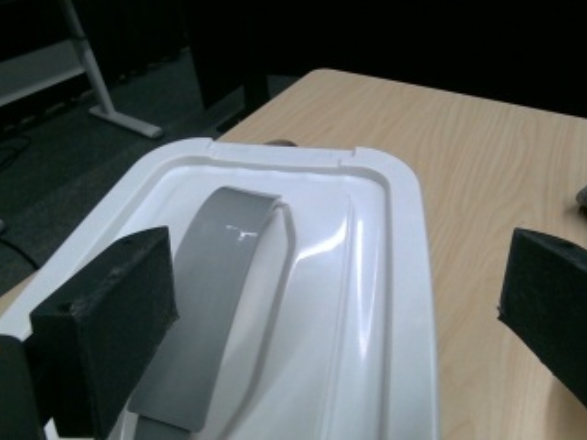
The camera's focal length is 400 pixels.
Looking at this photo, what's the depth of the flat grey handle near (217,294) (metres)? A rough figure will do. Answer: 0.13 m
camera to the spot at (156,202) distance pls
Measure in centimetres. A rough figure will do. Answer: 23 cm
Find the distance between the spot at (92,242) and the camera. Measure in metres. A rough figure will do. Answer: 0.19 m
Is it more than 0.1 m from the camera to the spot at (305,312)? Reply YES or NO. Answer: YES
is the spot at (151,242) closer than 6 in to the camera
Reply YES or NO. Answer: YES
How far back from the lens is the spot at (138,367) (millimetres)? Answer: 79 mm
